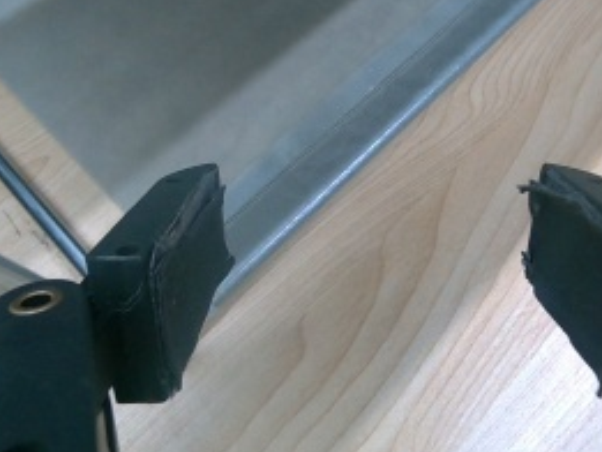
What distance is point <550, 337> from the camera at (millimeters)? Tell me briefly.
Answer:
About 219 mm.
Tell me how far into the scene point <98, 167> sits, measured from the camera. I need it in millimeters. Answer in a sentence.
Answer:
Its depth is about 264 mm.
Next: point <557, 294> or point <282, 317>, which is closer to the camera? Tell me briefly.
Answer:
Looks like point <557, 294>.
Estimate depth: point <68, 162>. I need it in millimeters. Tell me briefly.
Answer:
Close to 267 mm.
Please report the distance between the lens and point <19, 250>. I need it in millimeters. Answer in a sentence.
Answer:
Point <19, 250> sits about 252 mm away.
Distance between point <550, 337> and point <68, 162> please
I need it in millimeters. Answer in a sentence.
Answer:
That's roughly 251 mm.
